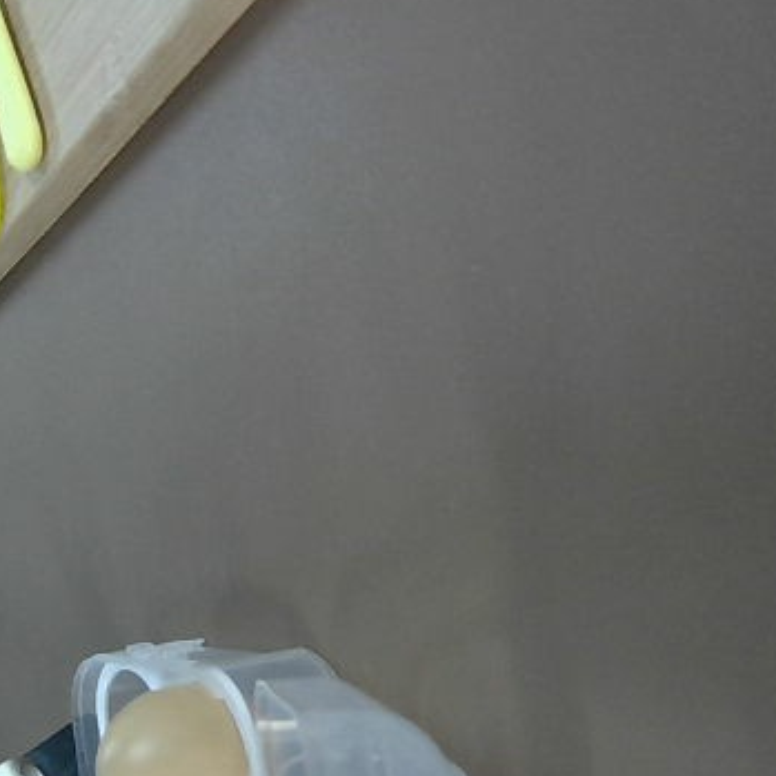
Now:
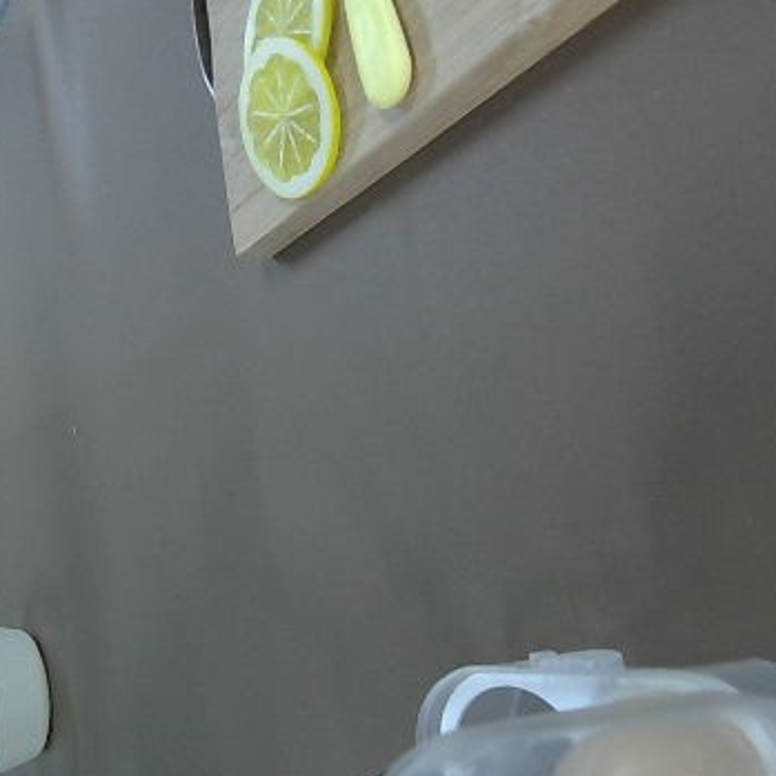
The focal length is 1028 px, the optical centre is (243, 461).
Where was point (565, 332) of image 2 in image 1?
[178, 369]
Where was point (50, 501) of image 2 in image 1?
out of view
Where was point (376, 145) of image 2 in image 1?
[27, 204]
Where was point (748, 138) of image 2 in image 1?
[274, 199]
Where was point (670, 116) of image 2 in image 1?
[226, 179]
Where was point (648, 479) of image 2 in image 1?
[240, 497]
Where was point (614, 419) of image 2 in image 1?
[215, 445]
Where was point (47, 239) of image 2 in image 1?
out of view
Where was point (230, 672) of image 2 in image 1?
out of view
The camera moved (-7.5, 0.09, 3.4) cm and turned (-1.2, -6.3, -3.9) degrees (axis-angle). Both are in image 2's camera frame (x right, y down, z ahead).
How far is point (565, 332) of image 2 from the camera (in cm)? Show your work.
Same point in image 1: (178, 369)
Lens distortion: small
Corrected for the turn = (178, 369) rotated by (1.2, 6.3, 3.9) degrees = (298, 347)
Disparity in x = 298 - 565 = -267 px
Pixels from centre = 298 - 243 = 55 px
Depth = (focal length * move right - pixels from centre * move ahead) / disparity = (1028 * (-7.5) - 55 * 3.4) / (-267) = (-7710 - 187) / (-267) = -7897 / (-267) = 29.6 cm
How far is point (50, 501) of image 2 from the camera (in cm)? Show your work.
Same point in image 1: out of view, so can't triangulate
Depth ~ 73.9 cm
